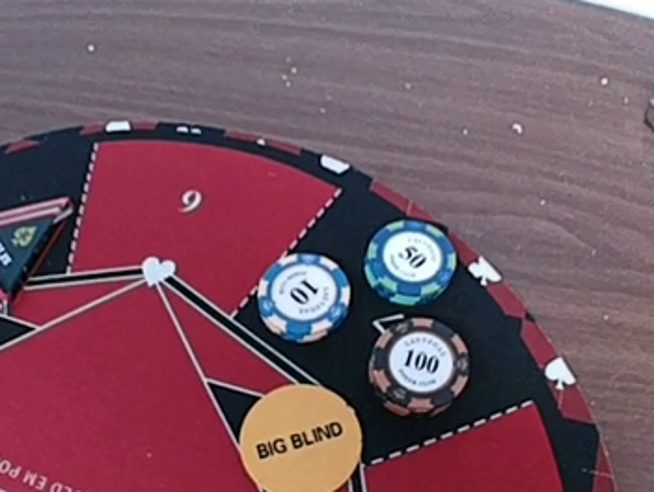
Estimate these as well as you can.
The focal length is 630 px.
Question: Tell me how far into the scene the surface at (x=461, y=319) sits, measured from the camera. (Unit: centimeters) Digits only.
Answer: 28

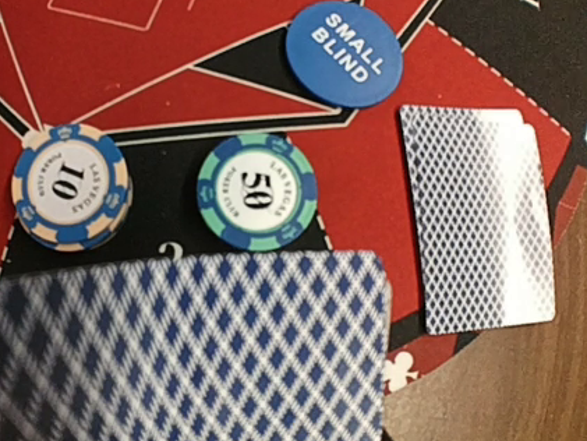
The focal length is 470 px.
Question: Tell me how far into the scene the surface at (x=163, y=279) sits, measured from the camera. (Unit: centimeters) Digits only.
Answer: 5

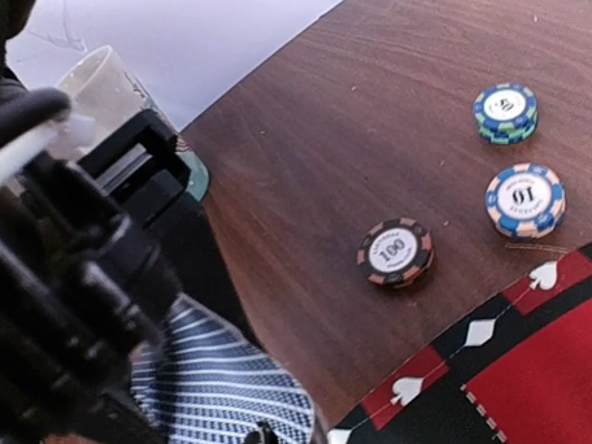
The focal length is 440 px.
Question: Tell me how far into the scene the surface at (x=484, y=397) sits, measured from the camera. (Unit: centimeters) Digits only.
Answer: 17

